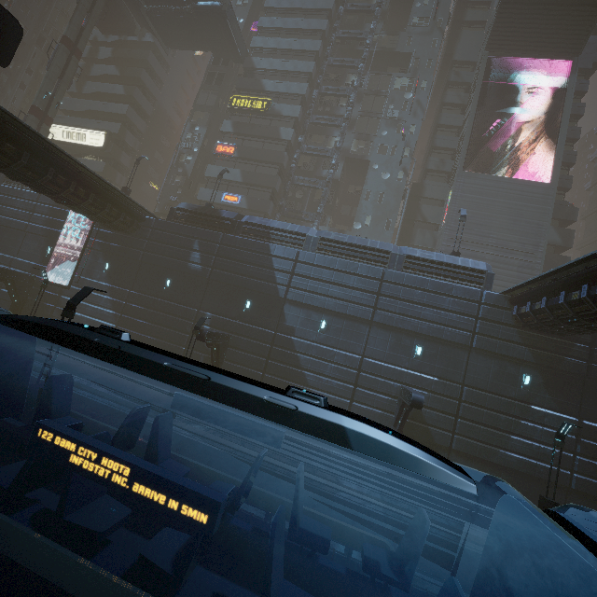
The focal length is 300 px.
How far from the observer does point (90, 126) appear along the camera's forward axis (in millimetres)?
42312

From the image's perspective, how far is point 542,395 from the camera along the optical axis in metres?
17.0

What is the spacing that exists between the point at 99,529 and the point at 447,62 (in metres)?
52.7

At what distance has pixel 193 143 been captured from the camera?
125ft

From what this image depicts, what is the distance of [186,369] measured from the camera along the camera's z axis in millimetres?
3518

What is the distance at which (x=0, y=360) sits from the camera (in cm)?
498

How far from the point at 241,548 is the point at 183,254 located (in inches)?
847

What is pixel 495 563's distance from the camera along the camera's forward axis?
351 cm

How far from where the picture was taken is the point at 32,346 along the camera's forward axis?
541 centimetres

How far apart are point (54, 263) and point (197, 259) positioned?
510 inches

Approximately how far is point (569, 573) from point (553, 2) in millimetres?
48034

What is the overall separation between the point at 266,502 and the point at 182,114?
207 ft

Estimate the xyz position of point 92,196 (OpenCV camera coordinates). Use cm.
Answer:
(-1320, -656, 1916)

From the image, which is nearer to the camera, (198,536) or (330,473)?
(198,536)

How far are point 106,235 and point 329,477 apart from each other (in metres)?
23.9

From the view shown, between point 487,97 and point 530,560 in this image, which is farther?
point 487,97

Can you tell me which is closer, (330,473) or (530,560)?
(530,560)

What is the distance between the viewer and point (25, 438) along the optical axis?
14.8 ft

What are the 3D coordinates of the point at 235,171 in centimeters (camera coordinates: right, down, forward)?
(-725, -1466, 3438)

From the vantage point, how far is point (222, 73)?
3944 cm

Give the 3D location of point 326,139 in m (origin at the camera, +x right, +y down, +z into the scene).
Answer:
(3.38, -19.51, 36.62)

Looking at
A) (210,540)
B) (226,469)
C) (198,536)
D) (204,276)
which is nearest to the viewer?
(198,536)

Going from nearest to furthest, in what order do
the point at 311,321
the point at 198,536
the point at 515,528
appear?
the point at 198,536 → the point at 515,528 → the point at 311,321
